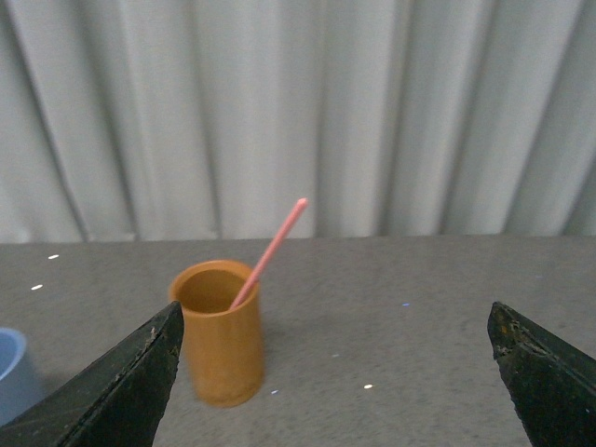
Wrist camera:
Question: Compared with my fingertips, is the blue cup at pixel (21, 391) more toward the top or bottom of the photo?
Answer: bottom

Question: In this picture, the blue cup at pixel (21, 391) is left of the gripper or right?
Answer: left

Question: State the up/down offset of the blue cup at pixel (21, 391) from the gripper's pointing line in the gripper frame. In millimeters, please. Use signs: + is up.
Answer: -198

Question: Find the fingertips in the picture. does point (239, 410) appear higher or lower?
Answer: lower

